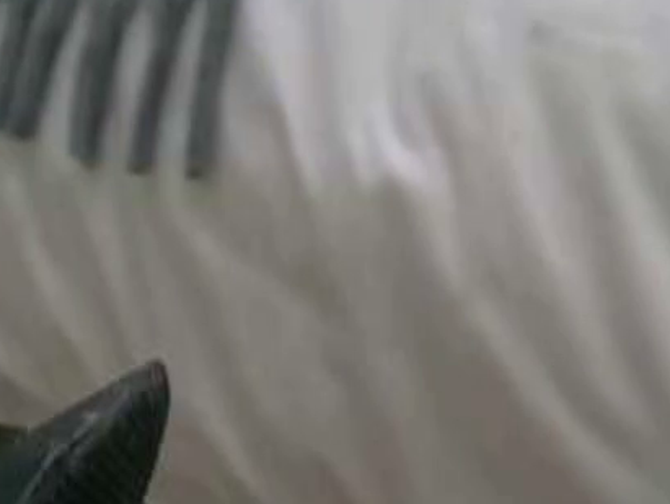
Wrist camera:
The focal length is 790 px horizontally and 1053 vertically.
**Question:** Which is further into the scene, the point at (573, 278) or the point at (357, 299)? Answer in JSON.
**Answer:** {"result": "point at (357, 299)"}

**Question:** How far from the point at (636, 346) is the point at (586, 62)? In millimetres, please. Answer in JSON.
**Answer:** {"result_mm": 76}

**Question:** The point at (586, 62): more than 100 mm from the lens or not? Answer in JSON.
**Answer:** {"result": true}

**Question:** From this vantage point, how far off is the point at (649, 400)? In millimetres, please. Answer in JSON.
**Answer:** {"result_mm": 245}

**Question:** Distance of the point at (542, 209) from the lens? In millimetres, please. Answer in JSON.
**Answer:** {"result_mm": 272}

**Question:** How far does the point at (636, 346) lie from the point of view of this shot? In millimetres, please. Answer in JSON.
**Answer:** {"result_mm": 249}

